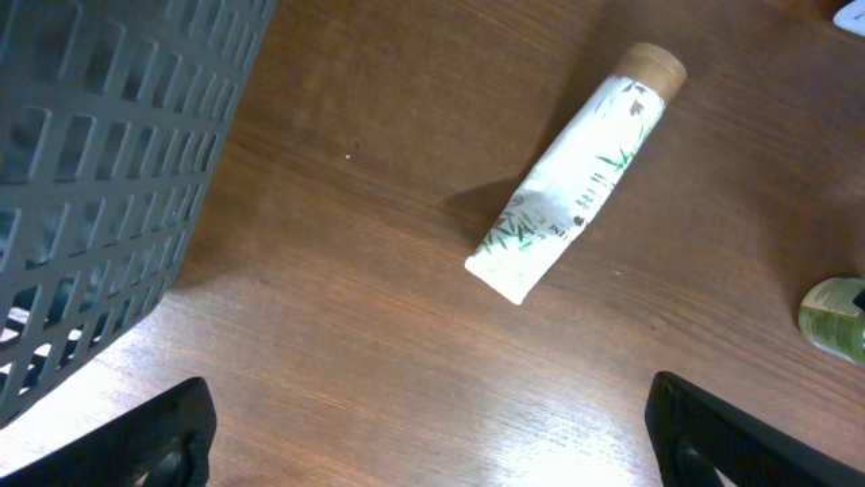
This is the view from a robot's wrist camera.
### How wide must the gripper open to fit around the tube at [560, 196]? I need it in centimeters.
5.9 cm

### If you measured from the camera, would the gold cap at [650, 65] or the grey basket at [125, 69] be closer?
The grey basket

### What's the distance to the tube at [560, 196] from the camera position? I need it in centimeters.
33.5 cm

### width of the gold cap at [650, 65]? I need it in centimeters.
2.6 cm

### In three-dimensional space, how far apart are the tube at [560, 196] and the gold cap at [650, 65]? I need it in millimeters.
109 mm

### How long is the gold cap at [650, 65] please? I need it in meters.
0.045 m

